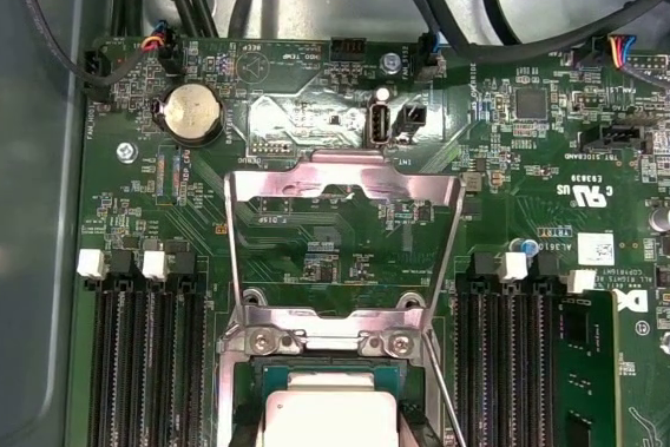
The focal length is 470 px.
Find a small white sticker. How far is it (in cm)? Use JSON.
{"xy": [595, 245], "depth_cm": 16.6}
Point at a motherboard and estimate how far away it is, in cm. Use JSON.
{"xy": [560, 340], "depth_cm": 15.4}
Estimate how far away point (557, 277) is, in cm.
15.4
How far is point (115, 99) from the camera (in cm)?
16.9
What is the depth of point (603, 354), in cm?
13.4
